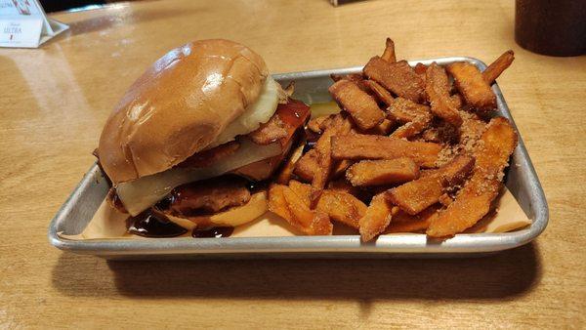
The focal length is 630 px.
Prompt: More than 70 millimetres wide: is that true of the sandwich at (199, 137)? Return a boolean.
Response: true

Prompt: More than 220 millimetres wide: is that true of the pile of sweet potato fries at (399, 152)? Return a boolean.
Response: false

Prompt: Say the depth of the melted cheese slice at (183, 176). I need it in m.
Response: 0.432 metres

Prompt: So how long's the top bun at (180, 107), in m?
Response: 0.122 metres

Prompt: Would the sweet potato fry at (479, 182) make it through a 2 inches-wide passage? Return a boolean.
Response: true

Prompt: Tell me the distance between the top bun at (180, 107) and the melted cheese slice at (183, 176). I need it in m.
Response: 0.055 metres

